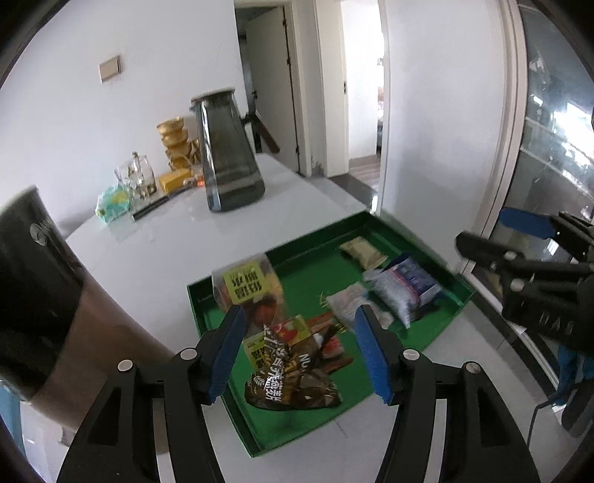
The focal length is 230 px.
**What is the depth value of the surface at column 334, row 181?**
227.6 centimeters

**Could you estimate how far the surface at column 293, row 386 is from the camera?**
16.2 centimeters

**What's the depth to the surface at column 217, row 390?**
6.8 centimeters

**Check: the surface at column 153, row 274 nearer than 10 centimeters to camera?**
no

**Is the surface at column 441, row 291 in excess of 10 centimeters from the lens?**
yes

